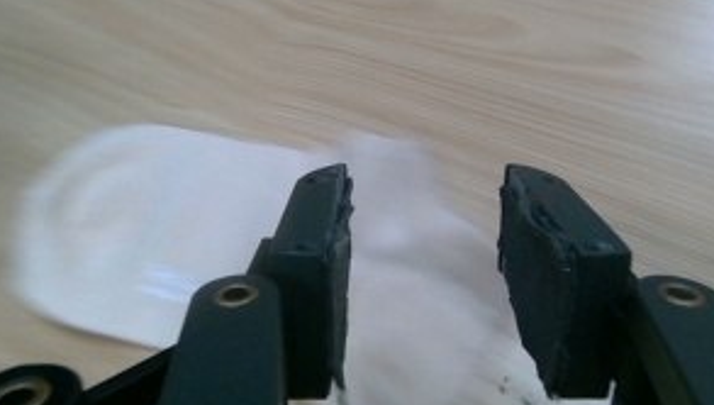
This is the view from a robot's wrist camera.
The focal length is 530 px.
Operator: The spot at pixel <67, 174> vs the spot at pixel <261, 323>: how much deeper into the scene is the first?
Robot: about 165 mm
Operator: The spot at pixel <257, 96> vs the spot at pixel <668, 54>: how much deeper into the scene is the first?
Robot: about 33 mm
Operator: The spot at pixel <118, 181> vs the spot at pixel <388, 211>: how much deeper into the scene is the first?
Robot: about 33 mm
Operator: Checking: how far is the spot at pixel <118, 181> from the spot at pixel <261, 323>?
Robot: about 181 mm
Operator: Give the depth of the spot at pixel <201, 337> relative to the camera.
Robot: about 63 mm
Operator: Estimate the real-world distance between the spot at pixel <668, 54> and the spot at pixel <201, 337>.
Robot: about 207 mm
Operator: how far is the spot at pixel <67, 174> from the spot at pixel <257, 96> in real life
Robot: about 87 mm
